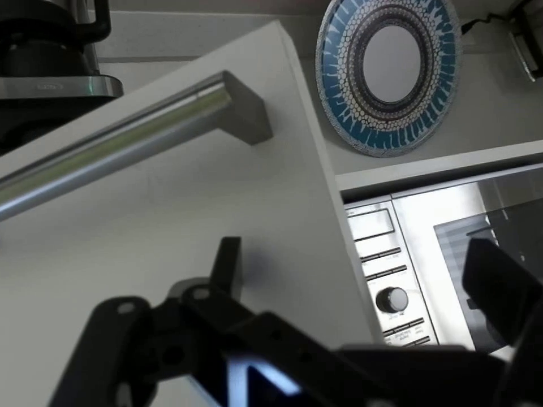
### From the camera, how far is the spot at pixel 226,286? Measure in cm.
12.5 cm.

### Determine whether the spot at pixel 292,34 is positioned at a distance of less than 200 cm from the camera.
Yes.

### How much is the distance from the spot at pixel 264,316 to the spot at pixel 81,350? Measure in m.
0.041 m.

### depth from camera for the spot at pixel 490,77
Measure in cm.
120.7 cm.

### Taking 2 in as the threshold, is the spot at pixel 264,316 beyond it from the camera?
Yes.

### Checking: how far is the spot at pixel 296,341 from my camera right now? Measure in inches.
3.5 in.

